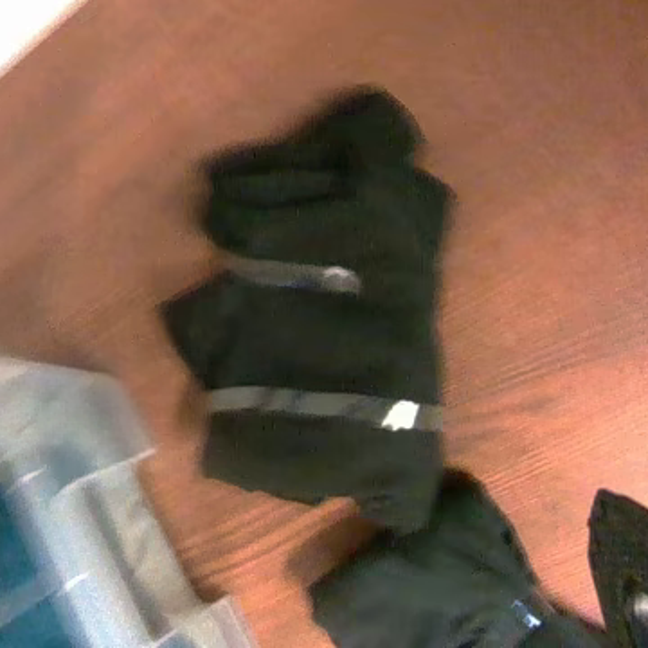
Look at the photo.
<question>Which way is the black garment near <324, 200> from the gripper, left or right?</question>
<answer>right</answer>
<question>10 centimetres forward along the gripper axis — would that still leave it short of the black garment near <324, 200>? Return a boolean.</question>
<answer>true</answer>
